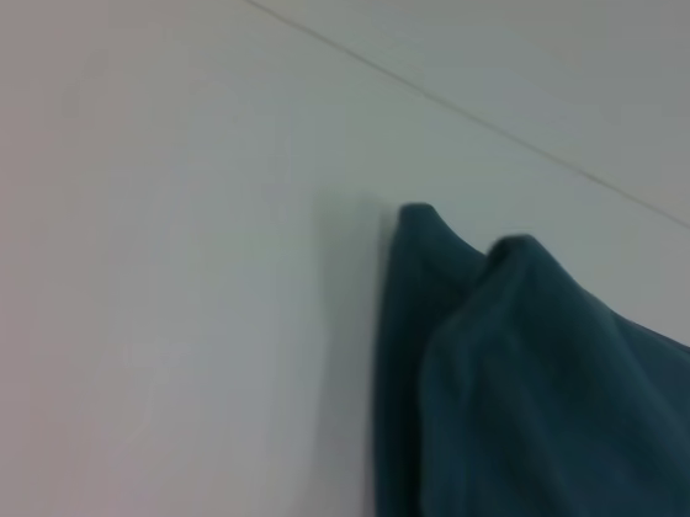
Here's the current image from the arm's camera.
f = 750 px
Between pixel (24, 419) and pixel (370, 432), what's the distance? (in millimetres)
98mm
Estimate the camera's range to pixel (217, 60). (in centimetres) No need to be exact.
29cm
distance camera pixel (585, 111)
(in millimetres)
421mm
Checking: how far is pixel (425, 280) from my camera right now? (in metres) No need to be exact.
0.27m
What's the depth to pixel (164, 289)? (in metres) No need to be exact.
0.22m
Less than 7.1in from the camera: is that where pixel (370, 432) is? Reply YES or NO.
NO
